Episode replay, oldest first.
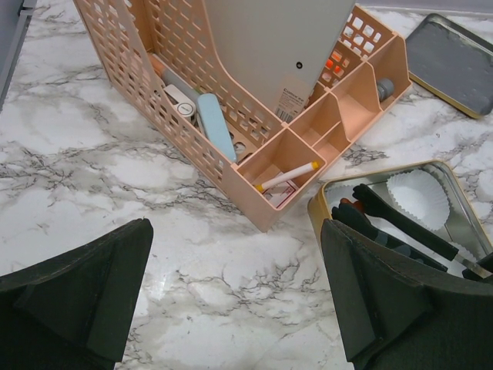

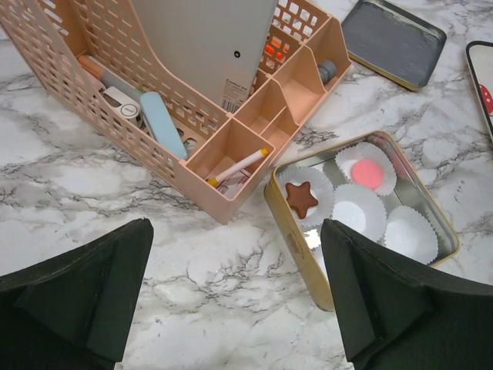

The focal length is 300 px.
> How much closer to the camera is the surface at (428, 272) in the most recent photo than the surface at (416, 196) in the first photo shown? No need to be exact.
34 cm
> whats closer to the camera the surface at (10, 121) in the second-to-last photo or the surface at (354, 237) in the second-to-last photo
the surface at (354, 237) in the second-to-last photo
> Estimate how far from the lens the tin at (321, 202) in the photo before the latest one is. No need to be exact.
36 cm
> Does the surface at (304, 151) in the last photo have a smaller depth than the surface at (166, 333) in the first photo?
no
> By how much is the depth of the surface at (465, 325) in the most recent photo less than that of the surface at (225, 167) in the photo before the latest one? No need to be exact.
28 cm
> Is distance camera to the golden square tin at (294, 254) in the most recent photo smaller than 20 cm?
no
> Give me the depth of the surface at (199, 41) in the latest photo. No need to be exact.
35 cm
